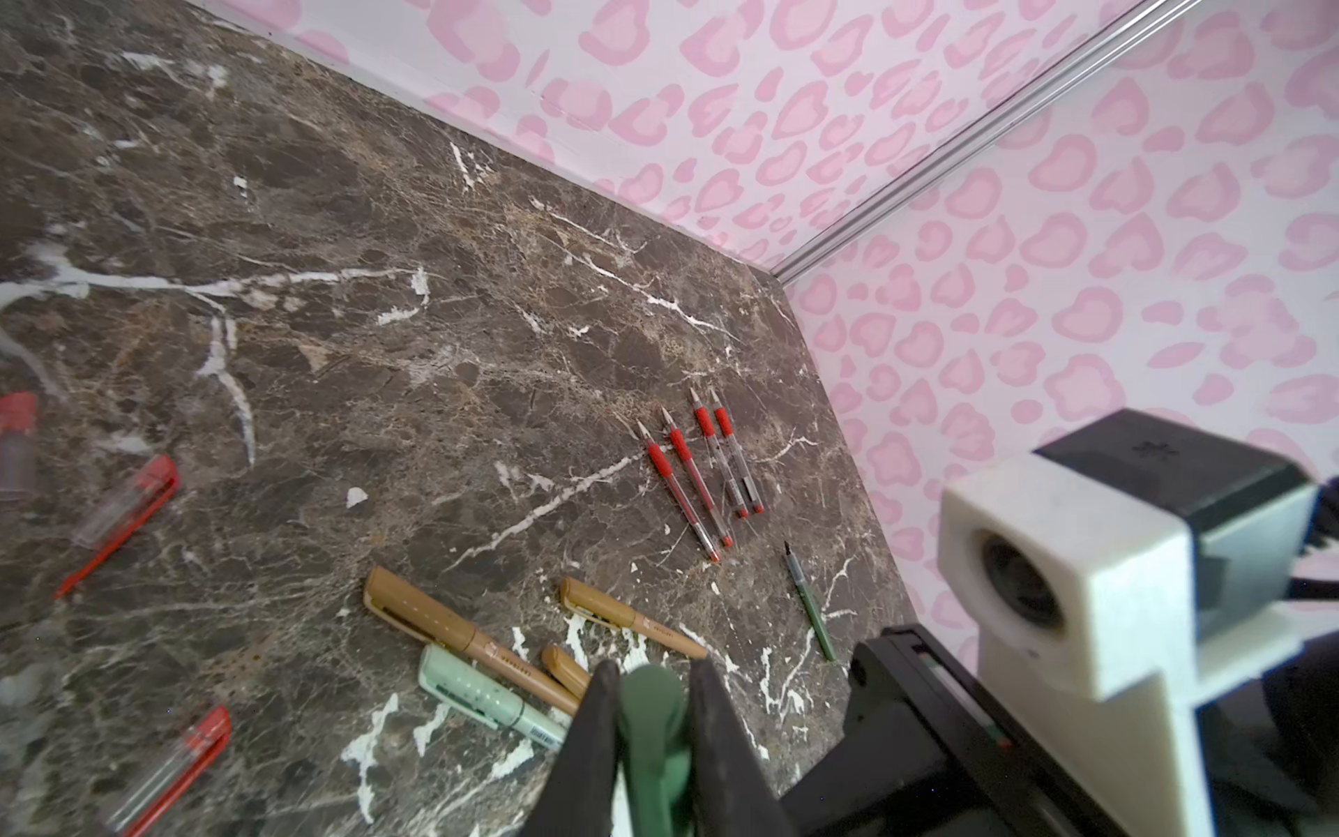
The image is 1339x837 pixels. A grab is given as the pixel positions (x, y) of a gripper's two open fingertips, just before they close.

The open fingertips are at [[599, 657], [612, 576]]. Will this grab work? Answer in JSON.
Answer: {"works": false, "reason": "blocked"}

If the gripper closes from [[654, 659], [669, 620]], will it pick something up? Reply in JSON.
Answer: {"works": true}

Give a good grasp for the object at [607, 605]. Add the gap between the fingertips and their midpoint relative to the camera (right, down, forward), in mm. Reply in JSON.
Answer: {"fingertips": [[635, 661], [642, 596]], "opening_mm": 41, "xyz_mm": [-11, 138, 330]}

